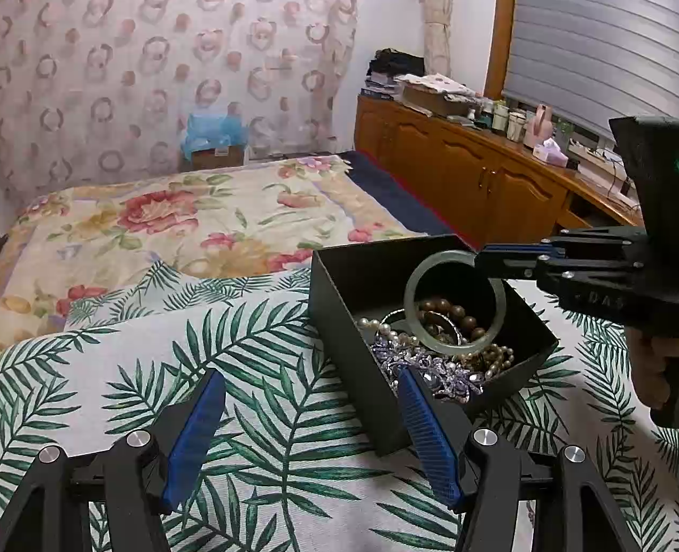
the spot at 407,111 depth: 67.3 inches
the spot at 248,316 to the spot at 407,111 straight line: 72.1 inches
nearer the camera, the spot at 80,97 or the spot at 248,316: the spot at 248,316
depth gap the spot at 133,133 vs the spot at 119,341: 50.1 inches
